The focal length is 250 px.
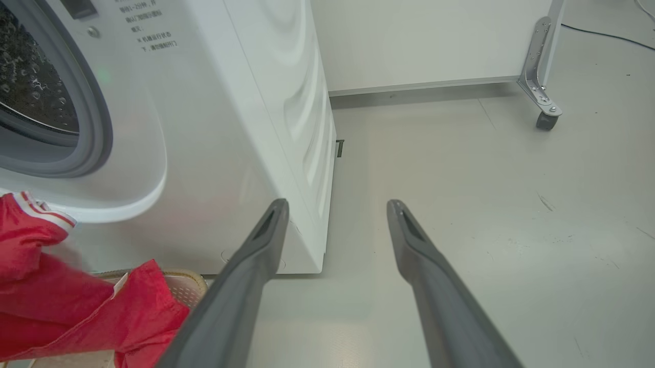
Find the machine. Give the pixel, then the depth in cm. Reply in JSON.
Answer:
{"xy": [230, 128], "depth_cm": 21.7}

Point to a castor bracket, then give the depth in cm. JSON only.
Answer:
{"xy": [542, 101], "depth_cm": 61.9}

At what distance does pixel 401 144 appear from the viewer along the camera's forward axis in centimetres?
67.8

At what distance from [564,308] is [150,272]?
0.606 metres

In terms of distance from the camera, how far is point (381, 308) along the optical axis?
1.333 feet

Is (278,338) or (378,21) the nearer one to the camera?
(278,338)

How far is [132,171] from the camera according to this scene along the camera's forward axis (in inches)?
11.60

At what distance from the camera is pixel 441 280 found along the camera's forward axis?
0.228ft

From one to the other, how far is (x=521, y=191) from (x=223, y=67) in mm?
592

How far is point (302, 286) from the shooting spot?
0.455m

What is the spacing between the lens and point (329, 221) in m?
0.547

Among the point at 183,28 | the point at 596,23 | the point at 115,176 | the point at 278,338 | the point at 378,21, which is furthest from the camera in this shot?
the point at 596,23

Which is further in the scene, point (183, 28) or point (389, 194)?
point (389, 194)

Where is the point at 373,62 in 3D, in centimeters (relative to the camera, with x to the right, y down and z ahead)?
(13.6, -34.4, 71.4)

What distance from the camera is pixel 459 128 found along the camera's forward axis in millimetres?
686

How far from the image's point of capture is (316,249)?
41.4 centimetres

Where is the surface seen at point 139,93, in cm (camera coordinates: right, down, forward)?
(-15.9, -7.7, 21.1)

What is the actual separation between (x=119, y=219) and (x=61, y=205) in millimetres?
110

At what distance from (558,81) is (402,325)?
0.902m
